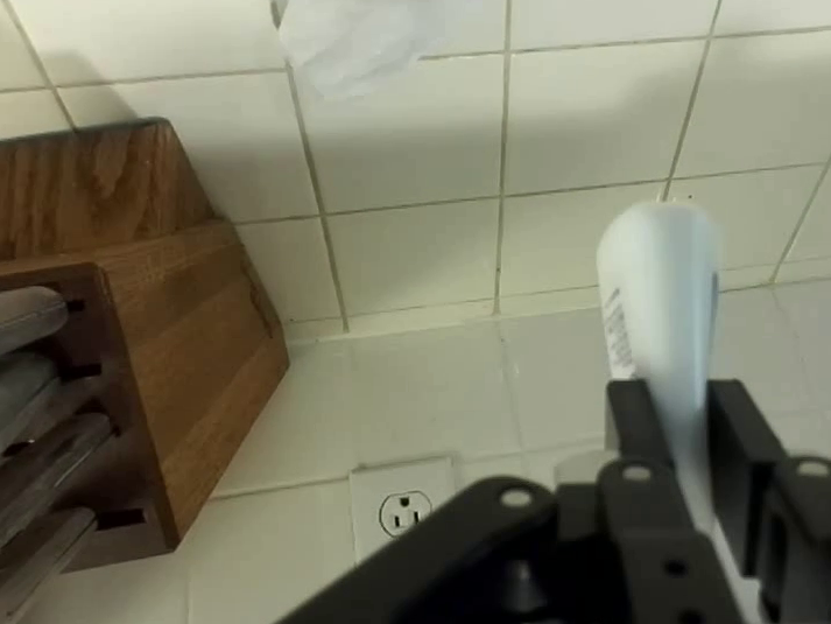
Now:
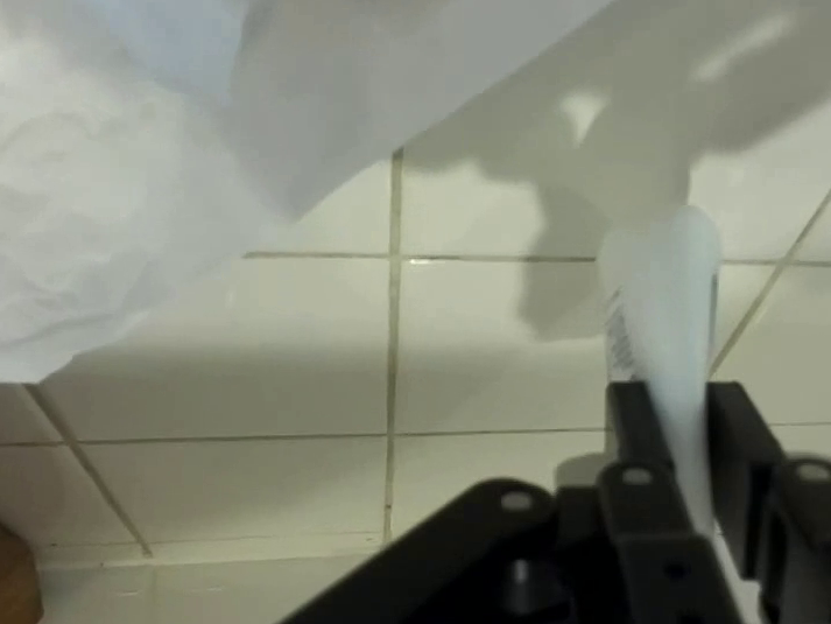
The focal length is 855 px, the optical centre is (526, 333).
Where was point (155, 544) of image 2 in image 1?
[351, 317]
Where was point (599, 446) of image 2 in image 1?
[628, 201]
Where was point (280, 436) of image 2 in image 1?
[438, 203]
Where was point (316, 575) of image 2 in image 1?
[454, 336]
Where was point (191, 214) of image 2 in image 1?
[429, 13]
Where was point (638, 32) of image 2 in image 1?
out of view
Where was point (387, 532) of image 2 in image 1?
[497, 300]
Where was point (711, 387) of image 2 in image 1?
on the gripper
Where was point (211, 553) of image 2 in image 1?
[386, 325]
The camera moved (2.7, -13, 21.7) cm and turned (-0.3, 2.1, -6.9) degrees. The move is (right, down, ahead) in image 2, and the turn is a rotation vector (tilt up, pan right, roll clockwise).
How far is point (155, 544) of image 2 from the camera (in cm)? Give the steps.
Same point in image 1: (351, 317)
Lens distortion: small
With the camera's turn undone = (351, 317) rotated by (0.3, -2.1, 6.9) degrees = (322, 289)
Disparity in y = 289 - 544 = -255 px
Pixels from centre = 289 - 333 = -44 px
Depth = (focal length × move down - pixels from centre × move ahead) / disparity = (855 × (-13) - (-44) × 21.7) / (-255) = (-11115 - (-954.8)) / (-255) = -10160.2 / (-255) = 39.8 cm
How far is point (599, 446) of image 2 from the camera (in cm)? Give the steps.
Same point in image 1: (628, 201)
Lens distortion: small
With the camera's turn undone = (628, 201) rotated by (0.3, -2.1, 6.9) degrees = (612, 208)
Disparity in y = 208 - 446 = -238 px
Pixels from centre = 208 - 333 = -125 px
Depth = (focal length × move down - pixels from centre × move ahead) / disparity = (855 × (-13) - (-125) × 21.7) / (-238) = (-11115 - (-2712.5)) / (-238) = -8402.5 / (-238) = 35.3 cm
